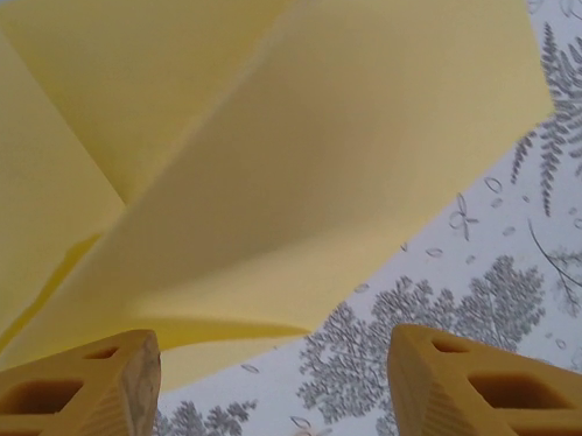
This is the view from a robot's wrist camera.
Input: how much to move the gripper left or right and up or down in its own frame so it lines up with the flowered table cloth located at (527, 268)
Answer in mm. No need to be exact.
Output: Right by 110 millimetres, down by 47 millimetres.
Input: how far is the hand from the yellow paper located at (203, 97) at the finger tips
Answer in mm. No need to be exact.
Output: 70 millimetres.
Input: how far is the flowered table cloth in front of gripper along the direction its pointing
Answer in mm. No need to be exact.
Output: 92 millimetres.
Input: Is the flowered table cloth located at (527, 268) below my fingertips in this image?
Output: No.
